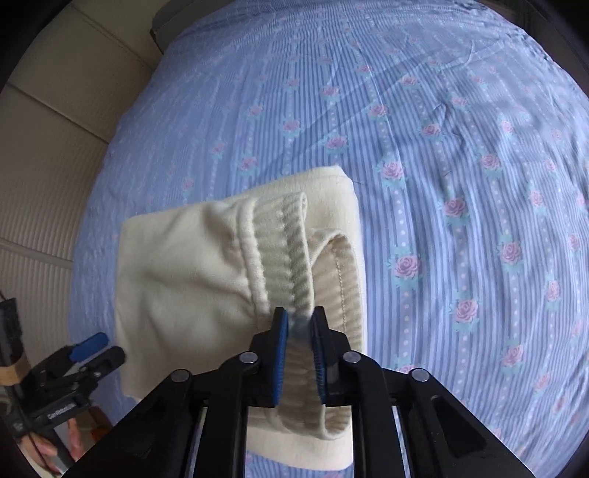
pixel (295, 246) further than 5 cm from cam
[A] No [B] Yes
[B]
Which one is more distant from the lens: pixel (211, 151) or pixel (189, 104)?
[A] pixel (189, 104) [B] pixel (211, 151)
[A]
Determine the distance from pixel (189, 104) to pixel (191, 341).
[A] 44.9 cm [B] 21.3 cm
[A]
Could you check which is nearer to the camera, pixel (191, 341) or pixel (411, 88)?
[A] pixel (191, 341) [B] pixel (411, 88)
[A]
